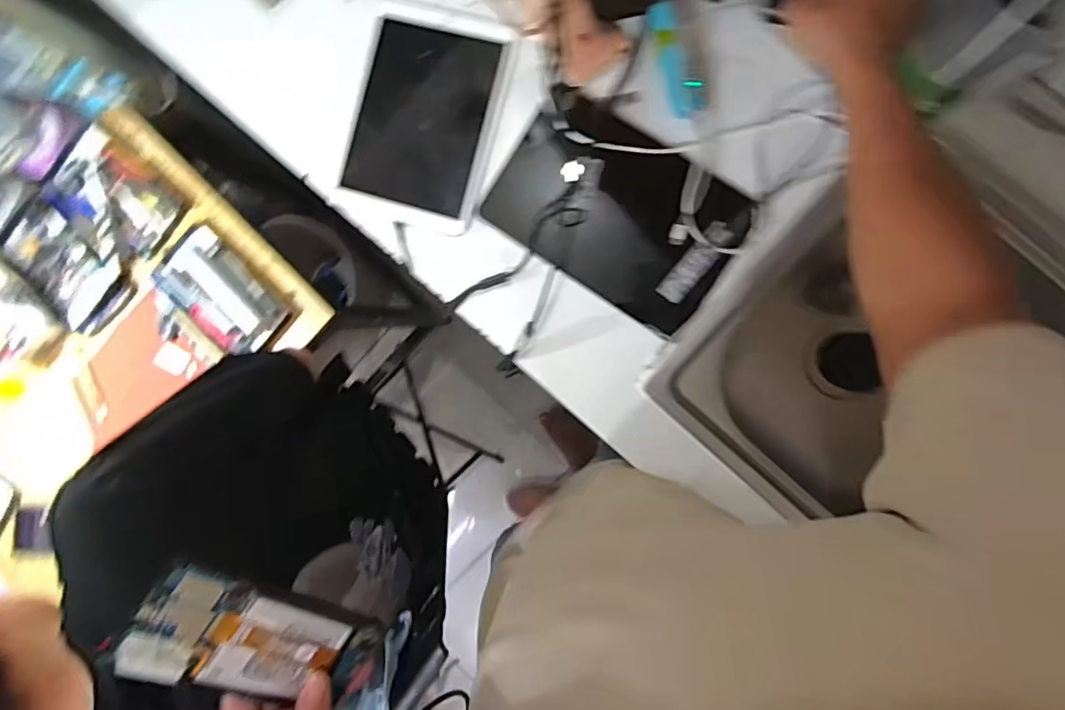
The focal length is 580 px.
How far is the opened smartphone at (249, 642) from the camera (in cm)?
37.8
